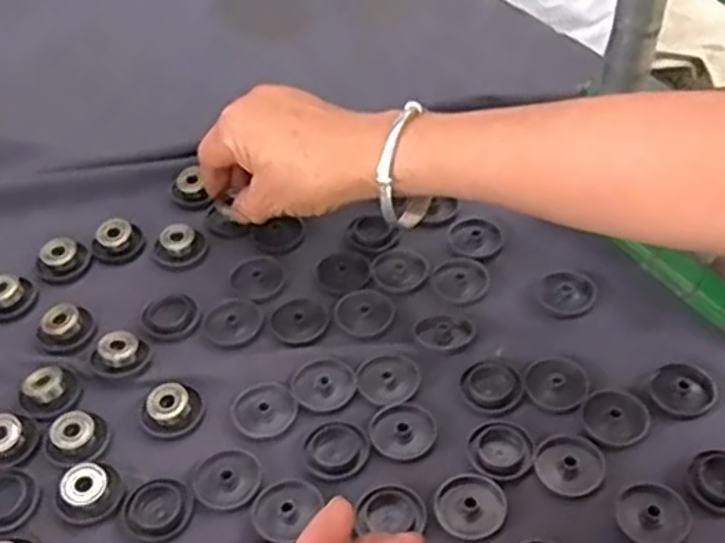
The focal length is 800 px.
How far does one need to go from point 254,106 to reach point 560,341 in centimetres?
21.0

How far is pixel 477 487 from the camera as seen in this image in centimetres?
37.5

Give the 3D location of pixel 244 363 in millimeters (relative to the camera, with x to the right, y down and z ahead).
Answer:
(-65, 51, 438)

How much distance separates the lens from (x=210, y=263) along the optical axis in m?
0.497

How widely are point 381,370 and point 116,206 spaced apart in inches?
8.73

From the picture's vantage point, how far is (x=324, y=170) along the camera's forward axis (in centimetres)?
42.1

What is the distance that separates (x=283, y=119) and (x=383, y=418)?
0.552ft

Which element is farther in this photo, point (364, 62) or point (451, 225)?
point (364, 62)

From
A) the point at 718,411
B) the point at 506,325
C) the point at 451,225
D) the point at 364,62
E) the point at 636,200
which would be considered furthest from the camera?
the point at 364,62

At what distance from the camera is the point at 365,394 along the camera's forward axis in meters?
0.419

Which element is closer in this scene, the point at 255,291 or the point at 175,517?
the point at 175,517

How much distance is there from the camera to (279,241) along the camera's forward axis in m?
0.507

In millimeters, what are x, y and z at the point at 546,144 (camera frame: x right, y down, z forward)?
(84, -57, 368)

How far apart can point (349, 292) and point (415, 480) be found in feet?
0.421

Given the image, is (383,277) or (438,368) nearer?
(438,368)

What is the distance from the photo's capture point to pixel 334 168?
41.9 cm

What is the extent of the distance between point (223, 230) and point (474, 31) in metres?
0.276

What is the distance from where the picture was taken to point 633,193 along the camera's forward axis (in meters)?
0.358

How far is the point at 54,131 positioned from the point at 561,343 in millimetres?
383

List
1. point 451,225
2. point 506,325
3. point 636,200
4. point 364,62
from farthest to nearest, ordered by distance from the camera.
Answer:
point 364,62
point 451,225
point 506,325
point 636,200

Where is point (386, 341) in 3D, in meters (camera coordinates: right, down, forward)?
(0.014, 0.039, 0.443)

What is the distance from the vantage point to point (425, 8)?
2.240ft

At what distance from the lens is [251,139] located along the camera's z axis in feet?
1.439
